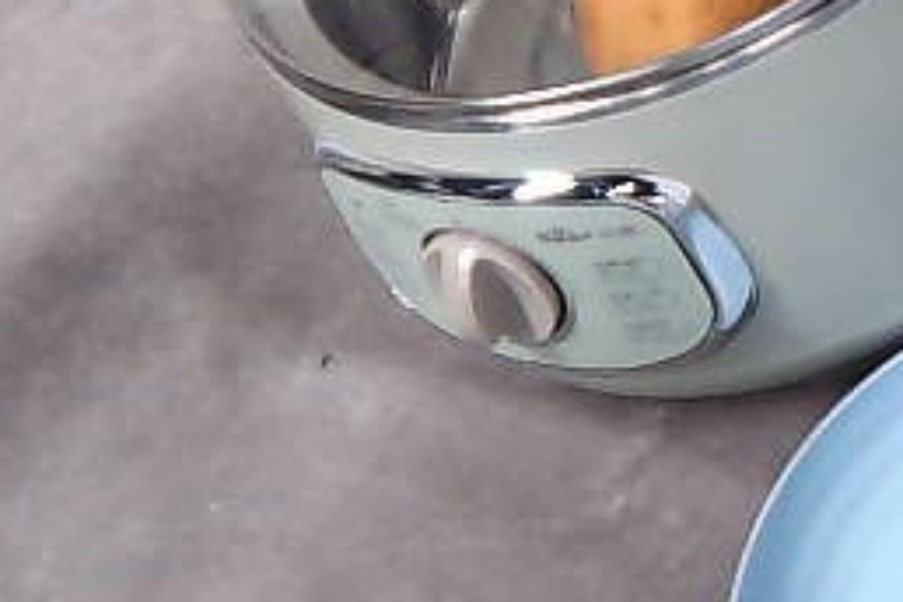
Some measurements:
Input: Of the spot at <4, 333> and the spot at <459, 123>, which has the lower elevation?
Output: the spot at <4, 333>
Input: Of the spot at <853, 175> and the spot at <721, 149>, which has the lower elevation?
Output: the spot at <853, 175>
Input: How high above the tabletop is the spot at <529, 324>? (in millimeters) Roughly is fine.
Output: about 79 mm
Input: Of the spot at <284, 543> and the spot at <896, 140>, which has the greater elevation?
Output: the spot at <896, 140>
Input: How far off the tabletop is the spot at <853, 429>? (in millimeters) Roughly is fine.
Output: about 21 mm
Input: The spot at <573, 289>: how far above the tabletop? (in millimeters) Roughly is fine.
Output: about 87 mm
